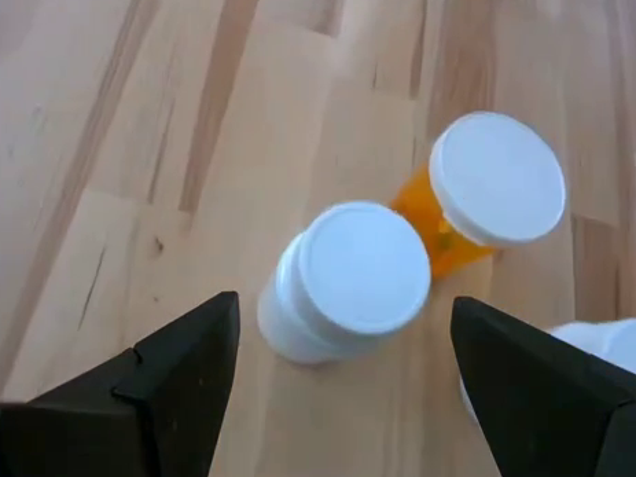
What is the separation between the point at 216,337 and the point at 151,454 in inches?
1.09

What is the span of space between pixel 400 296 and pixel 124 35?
17.6 centimetres

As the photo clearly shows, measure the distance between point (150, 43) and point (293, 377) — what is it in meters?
0.161

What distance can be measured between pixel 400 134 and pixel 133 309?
144mm

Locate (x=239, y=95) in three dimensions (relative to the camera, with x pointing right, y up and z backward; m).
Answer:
(-0.036, 0.066, -0.204)

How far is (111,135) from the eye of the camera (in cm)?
18.3

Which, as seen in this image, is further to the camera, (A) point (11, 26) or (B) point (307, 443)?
(A) point (11, 26)

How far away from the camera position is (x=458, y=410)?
7.05 inches

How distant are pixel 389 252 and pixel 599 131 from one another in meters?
0.206

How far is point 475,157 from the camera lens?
139 mm

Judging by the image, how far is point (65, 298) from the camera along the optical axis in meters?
0.158

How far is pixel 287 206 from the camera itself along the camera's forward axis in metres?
0.191

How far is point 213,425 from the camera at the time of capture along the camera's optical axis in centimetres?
8.7

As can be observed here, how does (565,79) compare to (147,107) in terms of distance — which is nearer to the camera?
(147,107)

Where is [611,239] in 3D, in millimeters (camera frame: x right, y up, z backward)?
(150, -1, -228)

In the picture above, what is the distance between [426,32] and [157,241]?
18.3 cm

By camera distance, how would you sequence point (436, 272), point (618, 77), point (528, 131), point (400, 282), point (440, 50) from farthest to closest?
point (618, 77) > point (440, 50) > point (436, 272) > point (528, 131) > point (400, 282)

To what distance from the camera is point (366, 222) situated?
11.7cm

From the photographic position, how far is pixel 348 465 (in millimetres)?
163

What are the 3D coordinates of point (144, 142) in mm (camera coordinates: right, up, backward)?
(-73, 40, -186)

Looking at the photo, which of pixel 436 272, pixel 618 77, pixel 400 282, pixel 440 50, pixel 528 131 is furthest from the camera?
pixel 618 77

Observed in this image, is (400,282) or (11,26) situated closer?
(400,282)

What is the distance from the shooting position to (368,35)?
0.235 metres
